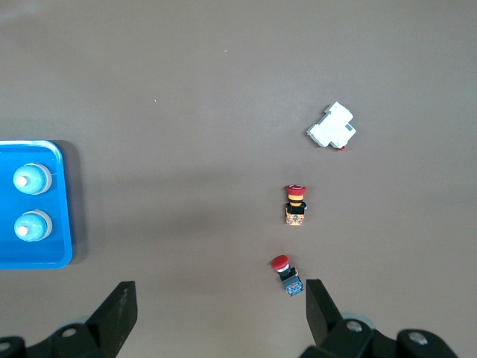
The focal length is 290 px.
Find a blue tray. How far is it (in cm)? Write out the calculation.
Position in the image: (52, 253)
Opposite edges: (36, 140), (36, 268)
Span in pixels = 268 - 140 = 128 px
Actual span ≈ 26.3 cm
Distance = focal length * actual span / span in pixels = 290 * 26.3 / 128 = 59.6 cm
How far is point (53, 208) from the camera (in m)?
0.603
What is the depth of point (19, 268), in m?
0.595
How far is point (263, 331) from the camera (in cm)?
63.8
